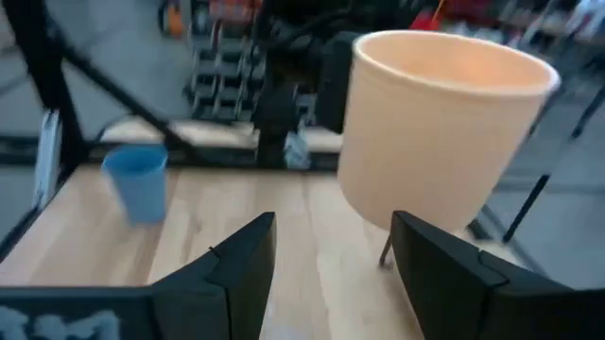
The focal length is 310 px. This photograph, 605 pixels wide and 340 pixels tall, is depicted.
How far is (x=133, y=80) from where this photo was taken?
282.2 cm

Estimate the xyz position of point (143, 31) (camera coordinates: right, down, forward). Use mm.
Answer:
(-2133, -1857, 4015)

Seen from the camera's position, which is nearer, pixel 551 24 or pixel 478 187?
pixel 478 187

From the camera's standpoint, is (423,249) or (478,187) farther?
(478,187)

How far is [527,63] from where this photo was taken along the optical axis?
147 millimetres

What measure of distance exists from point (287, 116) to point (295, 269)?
0.870 ft

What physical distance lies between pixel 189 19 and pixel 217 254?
7.554 ft

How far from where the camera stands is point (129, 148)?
44.6 centimetres

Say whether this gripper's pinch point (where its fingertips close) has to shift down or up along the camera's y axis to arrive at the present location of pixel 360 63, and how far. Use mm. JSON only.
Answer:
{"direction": "up", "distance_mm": 65}

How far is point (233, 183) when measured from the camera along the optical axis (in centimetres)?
57.9

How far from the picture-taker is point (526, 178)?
8.033ft

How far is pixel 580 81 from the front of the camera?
3.382m

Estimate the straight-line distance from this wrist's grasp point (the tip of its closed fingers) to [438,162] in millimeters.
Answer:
54

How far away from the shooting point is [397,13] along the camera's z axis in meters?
0.224

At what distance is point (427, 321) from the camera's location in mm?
81

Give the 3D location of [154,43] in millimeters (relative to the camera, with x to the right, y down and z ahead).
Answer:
(-1834, -1567, 3719)

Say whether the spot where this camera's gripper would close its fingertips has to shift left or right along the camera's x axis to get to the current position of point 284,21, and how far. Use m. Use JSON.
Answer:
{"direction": "left", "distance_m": 0.028}

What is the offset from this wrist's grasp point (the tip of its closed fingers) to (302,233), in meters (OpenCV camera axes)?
(-0.012, 0.084, 0.393)

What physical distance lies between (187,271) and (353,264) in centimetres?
43.0

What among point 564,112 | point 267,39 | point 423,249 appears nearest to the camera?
point 423,249

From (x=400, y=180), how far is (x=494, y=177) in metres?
0.046

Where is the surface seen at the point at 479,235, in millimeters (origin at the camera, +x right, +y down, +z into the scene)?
(313, 114, 539)

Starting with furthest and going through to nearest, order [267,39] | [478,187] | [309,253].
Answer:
[309,253]
[267,39]
[478,187]

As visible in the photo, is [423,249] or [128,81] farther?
[128,81]

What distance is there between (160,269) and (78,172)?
0.284 m

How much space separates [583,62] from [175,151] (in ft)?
13.693

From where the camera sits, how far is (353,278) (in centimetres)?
44.5
